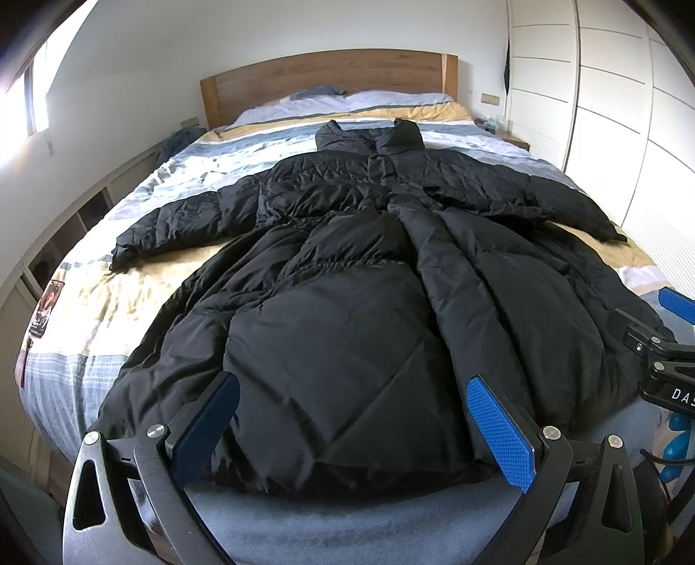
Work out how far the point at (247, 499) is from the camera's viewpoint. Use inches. Approx. 5.2 in
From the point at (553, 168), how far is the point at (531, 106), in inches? Approx. 46.1 in
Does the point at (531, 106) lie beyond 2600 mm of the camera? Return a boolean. False
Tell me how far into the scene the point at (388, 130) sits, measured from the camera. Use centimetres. Approx. 60.1 cm
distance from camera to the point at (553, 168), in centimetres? Approx. 70.5 cm
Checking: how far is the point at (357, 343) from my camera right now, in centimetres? Approx. 15.8 cm
